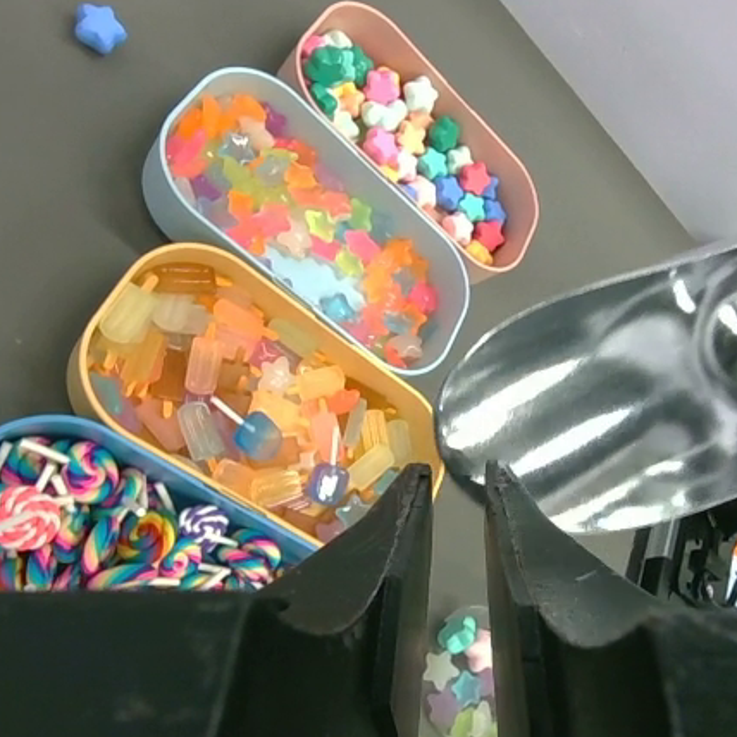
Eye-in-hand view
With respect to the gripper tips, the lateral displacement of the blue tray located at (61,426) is 6.2 inches left.
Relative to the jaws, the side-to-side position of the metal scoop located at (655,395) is 1.9 inches right.
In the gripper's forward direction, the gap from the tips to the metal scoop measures 0.9 inches.
